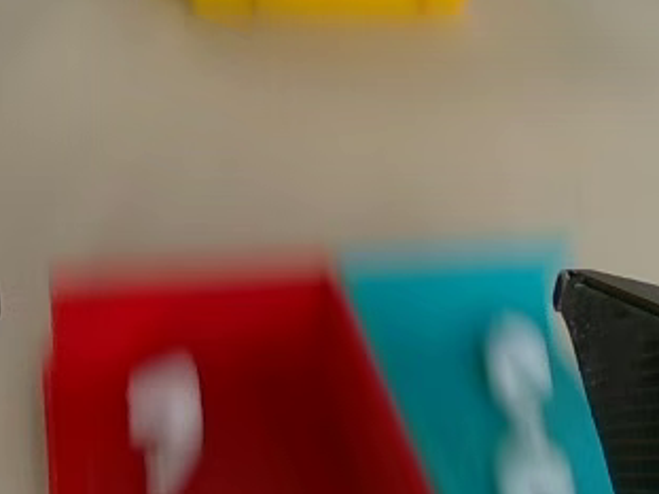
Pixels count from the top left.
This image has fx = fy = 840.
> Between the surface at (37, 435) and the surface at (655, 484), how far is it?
0.166 m
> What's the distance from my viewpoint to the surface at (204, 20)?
0.455 m
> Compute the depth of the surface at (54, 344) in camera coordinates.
0.223 m
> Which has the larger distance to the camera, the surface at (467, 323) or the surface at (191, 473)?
the surface at (467, 323)
